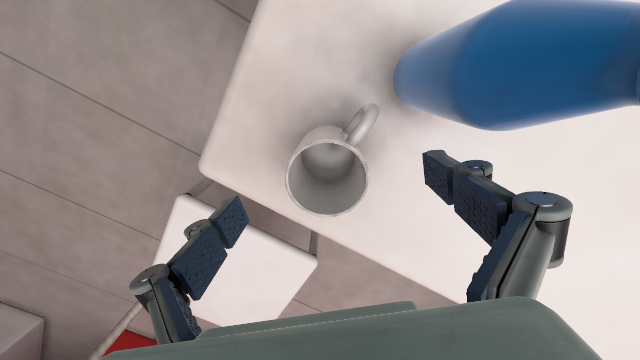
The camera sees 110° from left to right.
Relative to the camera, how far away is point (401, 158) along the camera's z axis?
25.2 centimetres

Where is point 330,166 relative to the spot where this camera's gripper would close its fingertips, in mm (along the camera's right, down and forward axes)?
(5, -22, 83)

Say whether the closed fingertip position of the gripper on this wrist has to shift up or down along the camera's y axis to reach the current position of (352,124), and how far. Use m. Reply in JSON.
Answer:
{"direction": "up", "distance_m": 0.061}

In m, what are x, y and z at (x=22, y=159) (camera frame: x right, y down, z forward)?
(-1.454, -0.100, 1.100)

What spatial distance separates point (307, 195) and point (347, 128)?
76 millimetres

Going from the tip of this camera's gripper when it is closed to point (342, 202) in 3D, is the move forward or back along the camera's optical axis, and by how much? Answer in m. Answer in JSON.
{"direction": "forward", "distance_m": 0.039}

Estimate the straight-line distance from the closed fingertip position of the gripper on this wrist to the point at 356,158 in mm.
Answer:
81

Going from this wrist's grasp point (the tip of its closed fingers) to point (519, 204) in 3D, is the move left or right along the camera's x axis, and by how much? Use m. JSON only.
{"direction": "right", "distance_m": 0.067}

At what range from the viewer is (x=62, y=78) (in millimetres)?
943

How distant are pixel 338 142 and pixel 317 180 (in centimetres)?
9.2

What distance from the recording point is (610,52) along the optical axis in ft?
0.204

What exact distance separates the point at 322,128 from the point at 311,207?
0.258ft

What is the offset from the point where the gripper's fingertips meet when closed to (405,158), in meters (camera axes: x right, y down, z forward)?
(0.089, -0.031, 0.081)

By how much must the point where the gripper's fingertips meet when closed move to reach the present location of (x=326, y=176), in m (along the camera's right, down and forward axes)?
(0.001, -0.011, 0.088)

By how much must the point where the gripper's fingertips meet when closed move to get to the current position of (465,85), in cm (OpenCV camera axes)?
(6.1, -5.1, -6.5)

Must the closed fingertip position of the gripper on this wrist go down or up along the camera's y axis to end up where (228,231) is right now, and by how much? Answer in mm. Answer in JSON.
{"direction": "down", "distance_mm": 28}

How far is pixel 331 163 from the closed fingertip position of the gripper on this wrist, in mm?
85

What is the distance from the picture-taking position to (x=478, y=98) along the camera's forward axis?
102 millimetres

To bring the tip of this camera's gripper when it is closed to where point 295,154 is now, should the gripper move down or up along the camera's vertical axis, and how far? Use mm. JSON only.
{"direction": "up", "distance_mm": 27}

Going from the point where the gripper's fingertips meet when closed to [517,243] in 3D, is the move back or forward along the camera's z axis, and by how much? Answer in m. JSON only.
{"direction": "back", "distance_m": 0.101}
